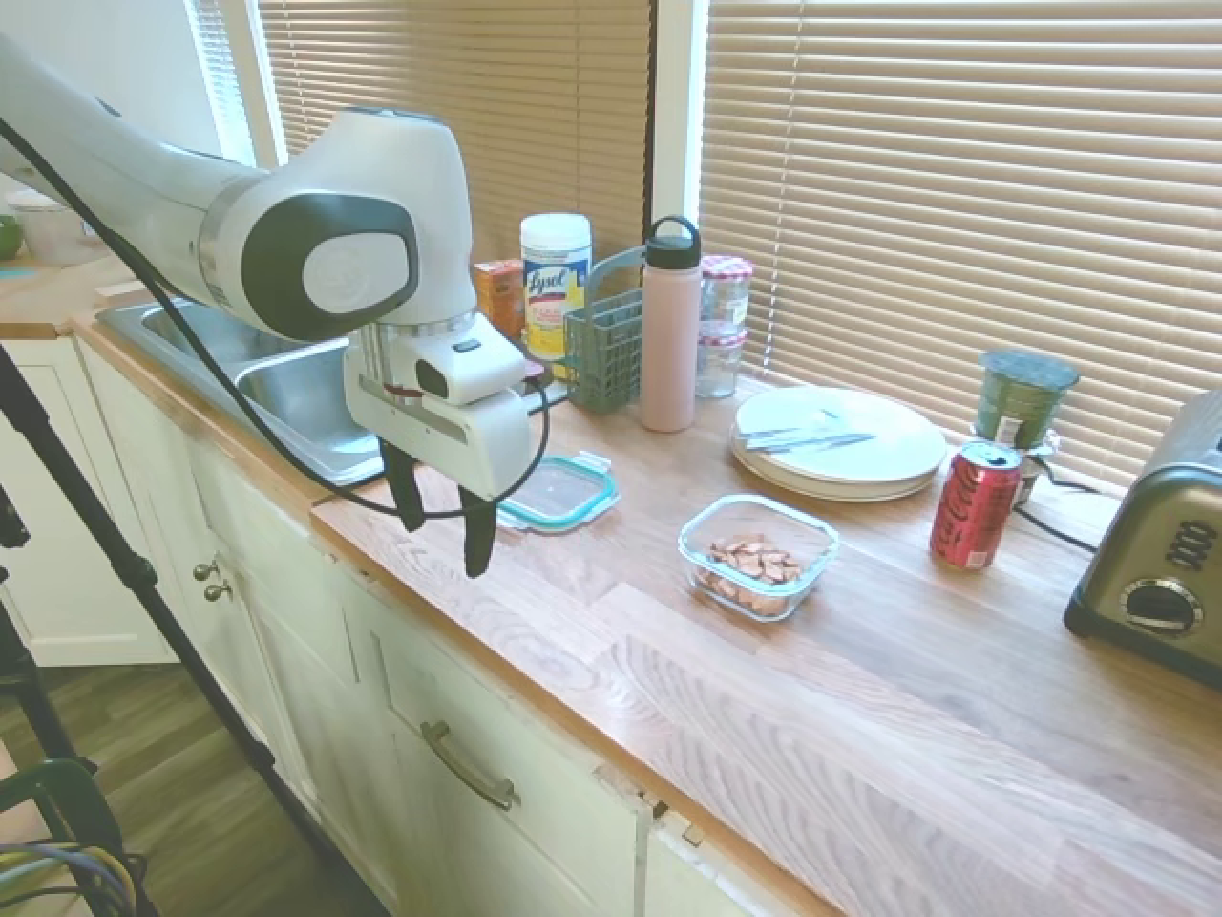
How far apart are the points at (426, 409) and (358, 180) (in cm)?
17.7
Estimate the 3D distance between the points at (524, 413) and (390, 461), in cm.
17.2
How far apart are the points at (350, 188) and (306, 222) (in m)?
0.042
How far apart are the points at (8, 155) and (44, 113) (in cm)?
2.9
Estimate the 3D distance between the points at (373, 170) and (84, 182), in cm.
15.6
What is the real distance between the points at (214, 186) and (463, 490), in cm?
25.9
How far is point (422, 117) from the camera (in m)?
0.460
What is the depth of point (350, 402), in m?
0.634
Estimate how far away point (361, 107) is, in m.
0.453
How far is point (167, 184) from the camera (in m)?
0.451
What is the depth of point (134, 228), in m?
0.450
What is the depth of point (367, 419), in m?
0.624
